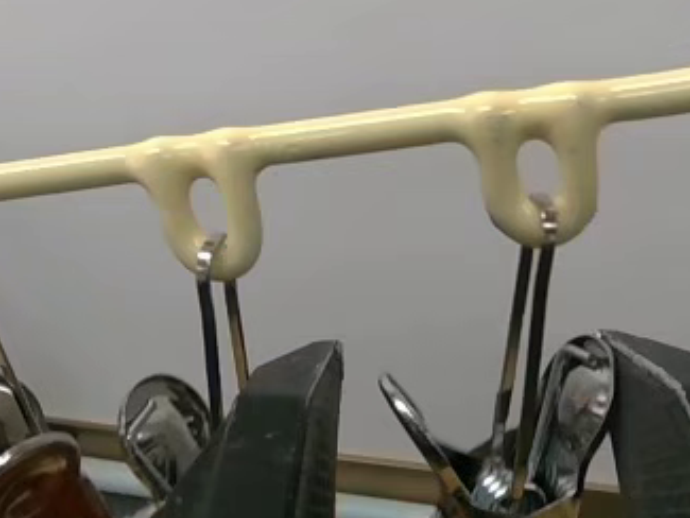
Pick the farther one: point [245, 417] or point [385, 136]. Answer in JSON.
=> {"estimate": "point [385, 136]"}
distance camera point [151, 164]
I need it in inches. Answer in JSON.
=> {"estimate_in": 5.2}
Distance of point [253, 162] from the lens? I need it in inches. Answer in JSON.
=> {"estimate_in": 4.9}
Between point [504, 185] and point [245, 417], how far is it? I need it in inches. Answer in JSON.
=> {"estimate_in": 2.5}
Along the viewing direction, how far away is point [175, 156]? I need it in inches. Answer in JSON.
=> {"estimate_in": 4.9}
In this picture, how far from the camera is point [591, 417]? I need it in inches. Answer in JSON.
=> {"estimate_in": 4.3}
Can you tell how far point [504, 185] is from the camera? I need it in inches. Answer in JSON.
=> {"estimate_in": 5.0}
Determine the distance from point [253, 162] to point [385, 136]. I need it in inches. Answer in JSON.
=> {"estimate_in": 0.8}
